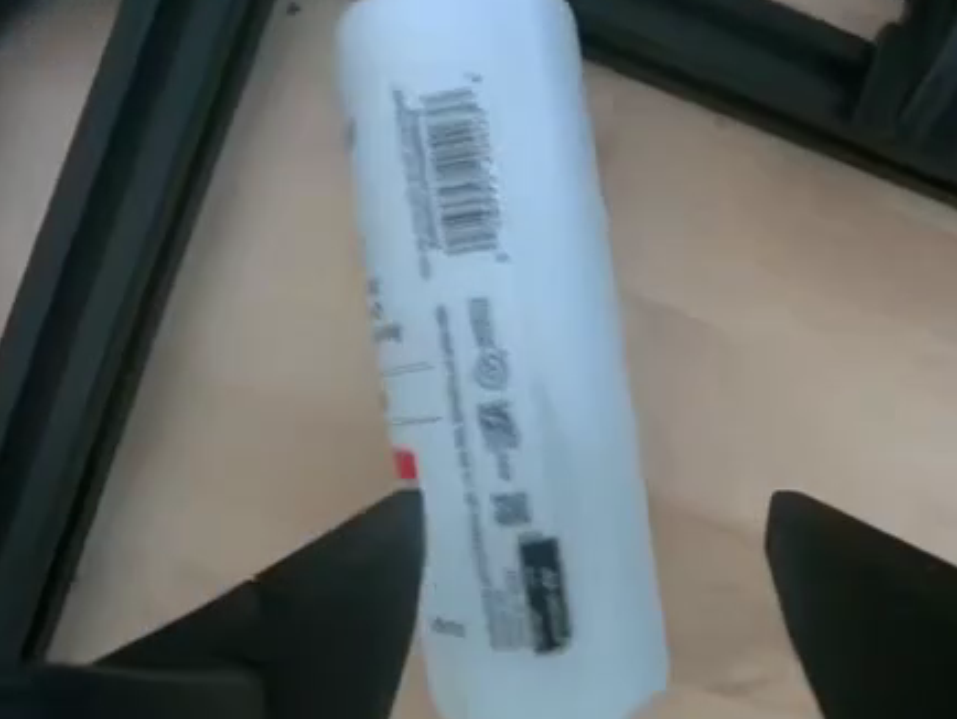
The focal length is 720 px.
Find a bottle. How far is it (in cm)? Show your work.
Position in the image: (481, 212)
Opposite edges: (386, 398), (624, 364)
Size in pixels = sqrt((624 - 386)**2 + (398 - 364)**2) = 240 px
True size ~ 4.2 cm
Depth = focal length * true size / size in pixels = 720 * 4.2 / 240 = 12.6 cm
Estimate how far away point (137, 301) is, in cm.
14.4
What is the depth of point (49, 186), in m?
0.151
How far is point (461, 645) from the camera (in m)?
0.123
